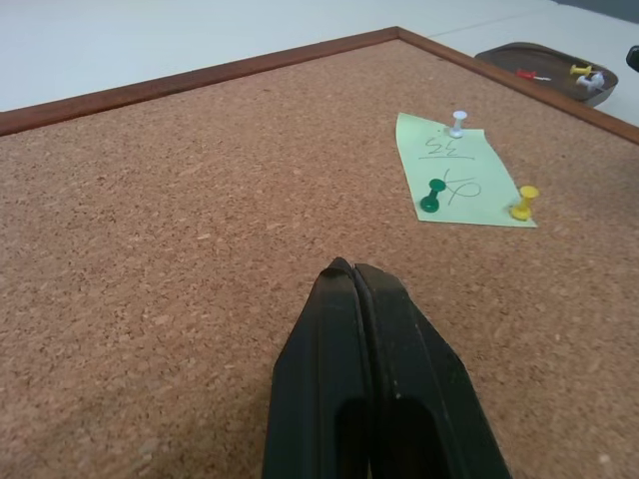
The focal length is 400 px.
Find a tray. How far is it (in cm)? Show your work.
Pixel: (518, 55)
Opposite edges: (501, 46), (611, 93)
Apparent span = √((611 − 501)² + (93 − 46)²) = 120 px
Real span ≈ 8.8 cm
Distance from the camera = focal length × real span ÷ apparent span = 400 × 8.8 ÷ 120 = 29.3 cm
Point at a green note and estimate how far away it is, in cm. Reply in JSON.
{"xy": [462, 182], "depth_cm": 18.1}
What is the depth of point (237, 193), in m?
0.16
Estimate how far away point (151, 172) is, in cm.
16.7
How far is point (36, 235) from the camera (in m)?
0.14
